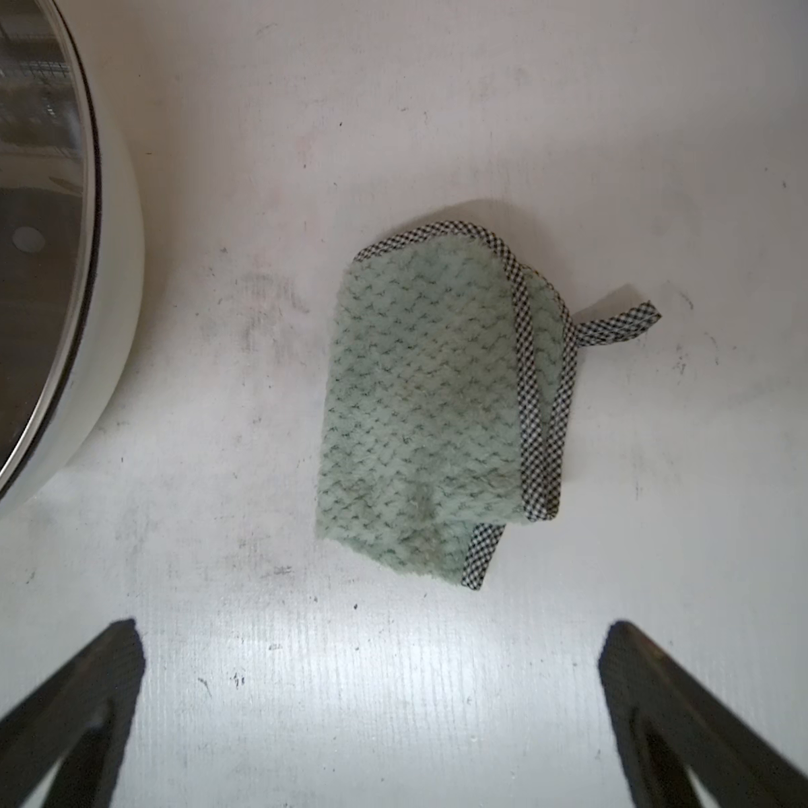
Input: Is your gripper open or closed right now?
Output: Wide open
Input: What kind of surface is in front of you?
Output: A scuffed white tabletop
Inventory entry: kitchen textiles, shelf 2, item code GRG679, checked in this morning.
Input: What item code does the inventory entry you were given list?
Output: The item code listed is GRG679.
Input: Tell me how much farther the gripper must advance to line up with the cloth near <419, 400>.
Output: 4.9 inches
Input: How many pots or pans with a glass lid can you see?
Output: There is one, partly in view.
